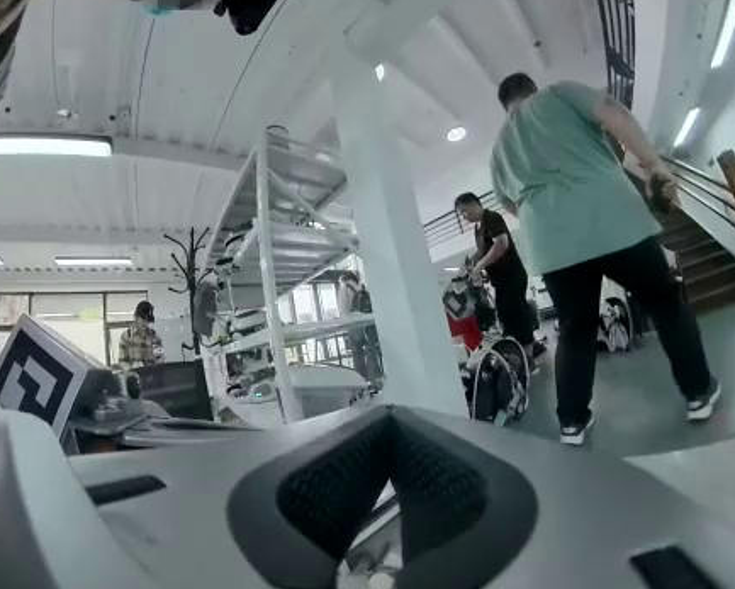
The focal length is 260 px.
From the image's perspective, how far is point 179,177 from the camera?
216.1 centimetres

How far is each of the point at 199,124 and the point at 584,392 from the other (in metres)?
2.917

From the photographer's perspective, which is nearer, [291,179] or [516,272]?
[291,179]

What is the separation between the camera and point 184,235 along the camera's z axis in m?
3.208

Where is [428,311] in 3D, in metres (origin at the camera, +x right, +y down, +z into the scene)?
(0.251, 0.072, 1.036)

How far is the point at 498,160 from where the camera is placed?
3.103 feet

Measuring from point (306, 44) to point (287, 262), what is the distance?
141.3cm

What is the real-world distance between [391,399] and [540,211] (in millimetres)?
953

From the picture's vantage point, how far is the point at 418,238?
1113 mm

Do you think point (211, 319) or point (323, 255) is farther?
point (323, 255)

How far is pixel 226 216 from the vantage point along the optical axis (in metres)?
1.428

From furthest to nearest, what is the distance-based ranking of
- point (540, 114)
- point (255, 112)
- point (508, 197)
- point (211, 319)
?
point (255, 112) → point (211, 319) → point (508, 197) → point (540, 114)

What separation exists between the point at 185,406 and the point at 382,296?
1462mm

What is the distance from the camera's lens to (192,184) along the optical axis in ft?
7.602

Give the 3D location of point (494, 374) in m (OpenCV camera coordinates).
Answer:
(0.568, 0.371, 1.055)

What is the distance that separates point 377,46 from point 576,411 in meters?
2.106

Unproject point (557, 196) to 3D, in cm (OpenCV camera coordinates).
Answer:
(66.8, -34.4, 72.1)

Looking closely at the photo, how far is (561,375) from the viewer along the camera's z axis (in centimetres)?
81.6

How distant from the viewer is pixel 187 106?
143.1 cm

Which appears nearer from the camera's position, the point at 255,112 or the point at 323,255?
the point at 323,255

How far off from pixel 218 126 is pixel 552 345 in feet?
12.317

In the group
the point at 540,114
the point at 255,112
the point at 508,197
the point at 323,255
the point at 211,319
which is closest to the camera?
the point at 540,114

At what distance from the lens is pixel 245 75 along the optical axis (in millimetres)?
1340
